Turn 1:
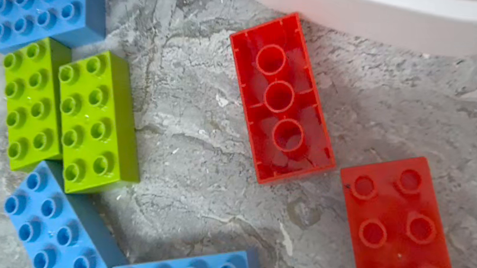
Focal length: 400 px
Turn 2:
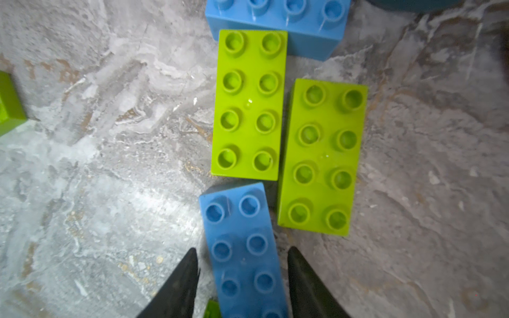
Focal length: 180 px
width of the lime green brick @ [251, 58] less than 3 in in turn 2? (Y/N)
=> Y
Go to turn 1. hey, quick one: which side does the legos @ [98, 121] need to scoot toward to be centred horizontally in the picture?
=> Right
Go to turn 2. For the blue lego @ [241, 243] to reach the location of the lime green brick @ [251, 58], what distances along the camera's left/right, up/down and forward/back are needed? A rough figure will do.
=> Right 0 in, up 3 in, back 0 in
